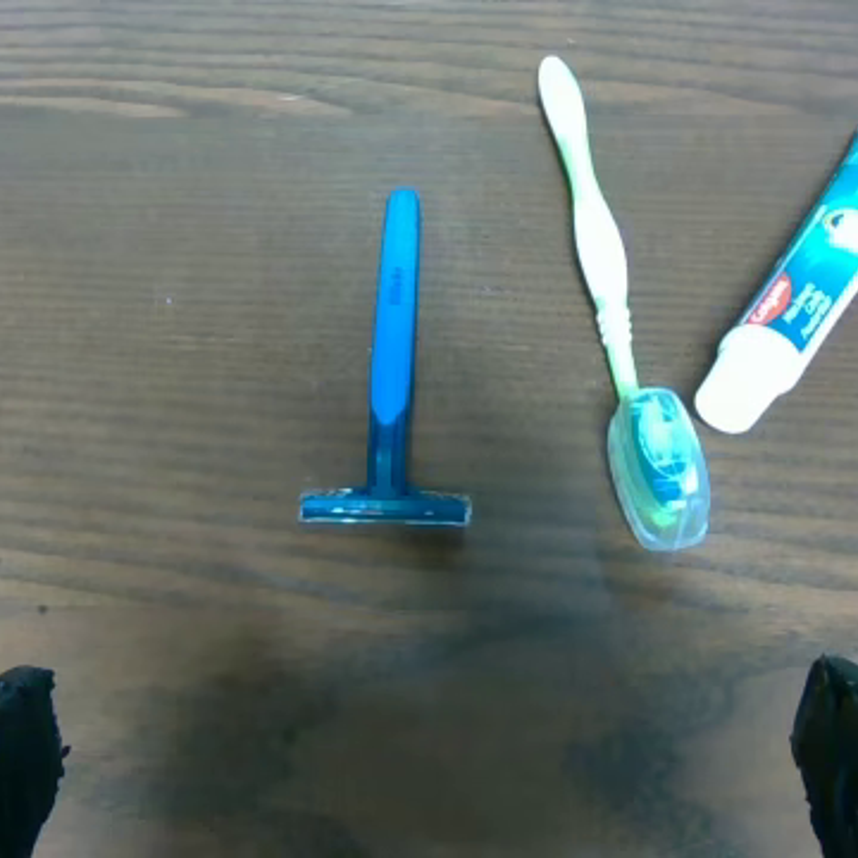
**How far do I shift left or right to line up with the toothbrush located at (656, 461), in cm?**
It's 5.9 centimetres to the right.

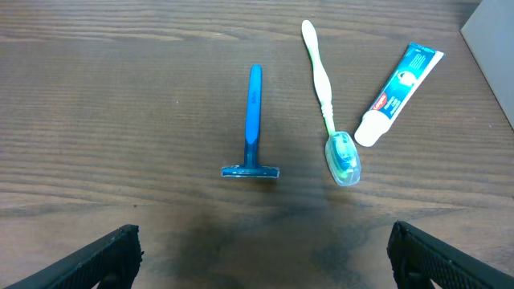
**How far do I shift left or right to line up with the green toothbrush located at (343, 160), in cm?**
It's 6.0 centimetres to the right.

